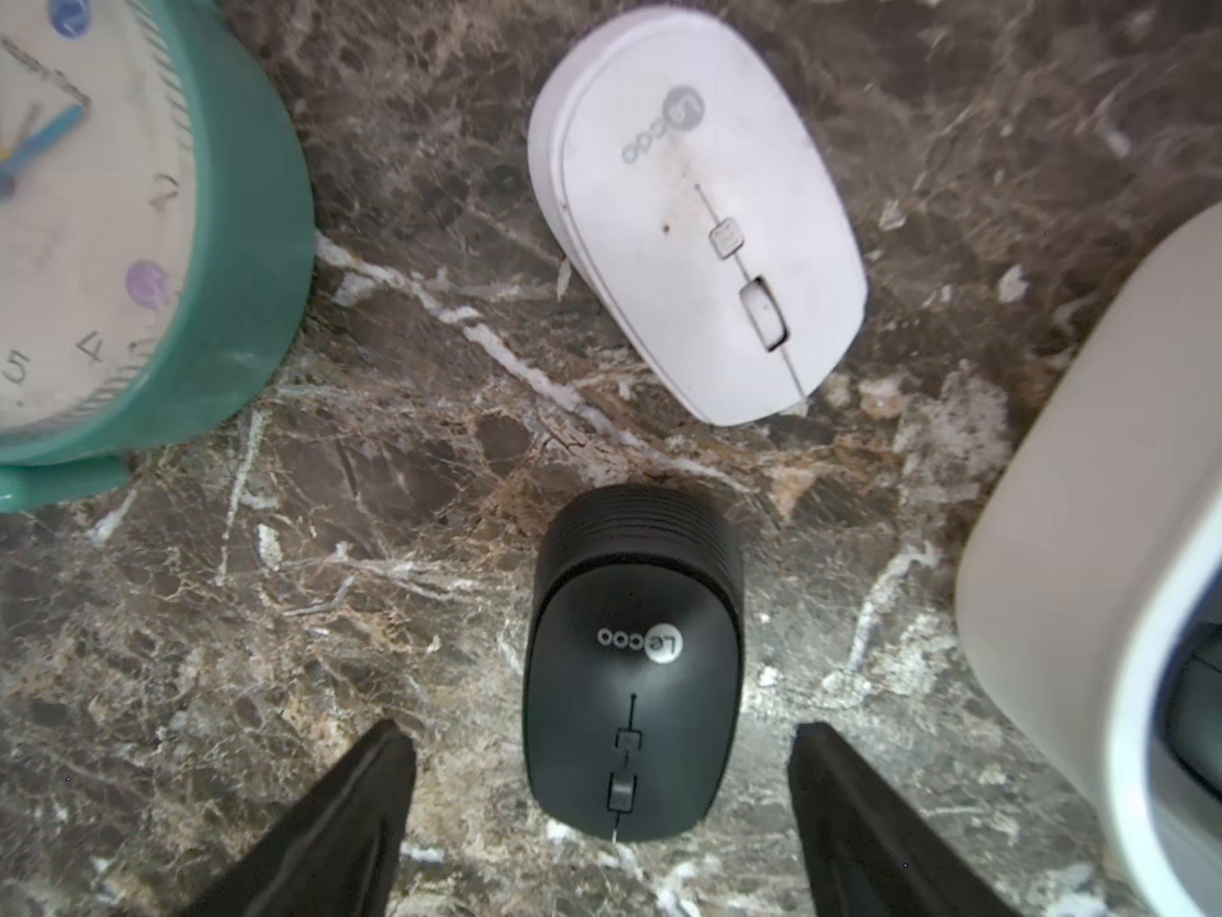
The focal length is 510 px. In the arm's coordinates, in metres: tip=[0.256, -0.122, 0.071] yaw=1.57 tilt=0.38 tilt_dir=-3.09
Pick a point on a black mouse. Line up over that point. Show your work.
Black mouse: pixel (635, 654)
Where the gripper would land: (604, 666)
Error right in the picture ≈ 0.008 m
Error up in the picture ≈ 0.003 m
Picture right, in the arm's axes = (cos(yaw), sin(yaw)) = (cos(1.57), sin(1.57)) = (0.001, 1.000)
Picture up, in the arm's axes = (-sin(yaw), cos(yaw)) = (-1.000, 0.001)
Move = error right × picture right + error up × picture up = 0.008 × (0.001, 1.000) + 0.003 × (-1.000, 0.001) = (-0.003, 0.008) m
Goal = tip + move = (0.256, -0.122) + (-0.003, 0.008) = (0.253, -0.114) m
Distance to move = √((-0.003)² + 0.008²) = 0.009 m
Lined up to begin with (within 0.02 m)? 0.009 < 0.02, so yes
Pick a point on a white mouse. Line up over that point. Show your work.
White mouse: pixel (686, 192)
Where the gripper would land: (604, 666)
Error right in the picture ≈ 0.019 m
Error up in the picture ≈ 0.102 m
Picture right, in the arm's axes = (cos(yaw), sin(yaw)) = (cos(1.57), sin(1.57)) = (0.001, 1.000)
Picture up, in the arm's axes = (-sin(yaw), cos(yaw)) = (-1.000, 0.001)
Move = error right × picture right + error up × picture up = 0.019 × (0.001, 1.000) + 0.102 × (-1.000, 0.001) = (-0.102, 0.019) m
Goal = tip + move = (0.256, -0.122) + (-0.102, 0.019) = (0.154, -0.103) m
Distance to move = √((-0.102)² + 0.019²) = 0.104 m
Lined up to begin with (within 0.02 m)? 0.104 ≥ 0.02, so no
